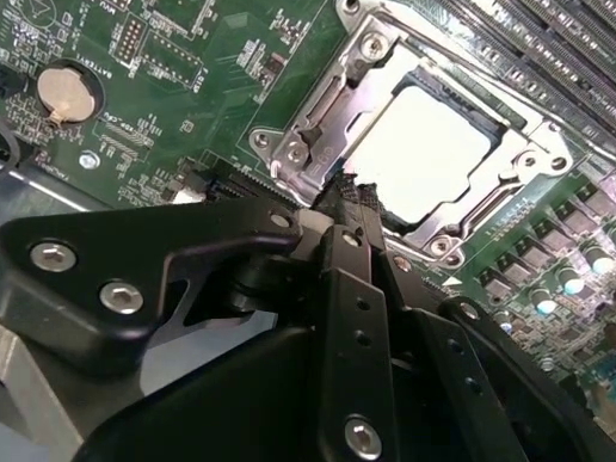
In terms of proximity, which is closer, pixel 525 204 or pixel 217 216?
pixel 217 216

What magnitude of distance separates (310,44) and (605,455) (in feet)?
0.443

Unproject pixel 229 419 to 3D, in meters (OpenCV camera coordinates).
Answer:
(-0.011, 0.026, 0.065)

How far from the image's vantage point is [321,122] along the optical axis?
16.4cm

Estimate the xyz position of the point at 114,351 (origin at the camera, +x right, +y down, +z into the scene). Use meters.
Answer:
(-0.027, 0.017, 0.067)

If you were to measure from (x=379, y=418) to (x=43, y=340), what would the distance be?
0.049 meters

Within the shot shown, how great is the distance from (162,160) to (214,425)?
0.140 m

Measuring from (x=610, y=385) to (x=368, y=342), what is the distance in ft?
0.680

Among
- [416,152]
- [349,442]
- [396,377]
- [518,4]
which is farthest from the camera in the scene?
[416,152]

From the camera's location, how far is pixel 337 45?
0.155m

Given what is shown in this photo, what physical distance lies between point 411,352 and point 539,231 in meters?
0.118

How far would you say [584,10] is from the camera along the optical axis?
0.141 meters

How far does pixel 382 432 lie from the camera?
2.55 inches

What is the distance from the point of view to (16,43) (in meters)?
0.163

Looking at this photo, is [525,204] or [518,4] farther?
[525,204]

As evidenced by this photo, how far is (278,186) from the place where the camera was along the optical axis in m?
0.185

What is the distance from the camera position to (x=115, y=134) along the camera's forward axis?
0.180 m

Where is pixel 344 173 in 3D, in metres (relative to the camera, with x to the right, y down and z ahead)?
(0.013, -0.020, 0.165)

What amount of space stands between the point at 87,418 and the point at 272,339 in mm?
31

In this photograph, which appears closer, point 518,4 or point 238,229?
point 238,229

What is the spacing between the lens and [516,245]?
0.193 meters

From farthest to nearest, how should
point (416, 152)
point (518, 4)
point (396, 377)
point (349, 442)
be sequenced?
point (416, 152) > point (518, 4) > point (396, 377) > point (349, 442)

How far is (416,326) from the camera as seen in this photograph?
0.098 metres
